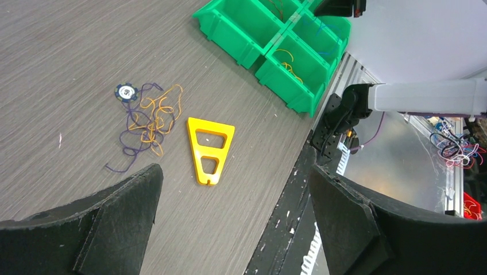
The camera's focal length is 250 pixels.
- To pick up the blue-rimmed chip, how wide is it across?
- 3.8 centimetres
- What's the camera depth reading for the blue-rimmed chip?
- 45.4 centimetres
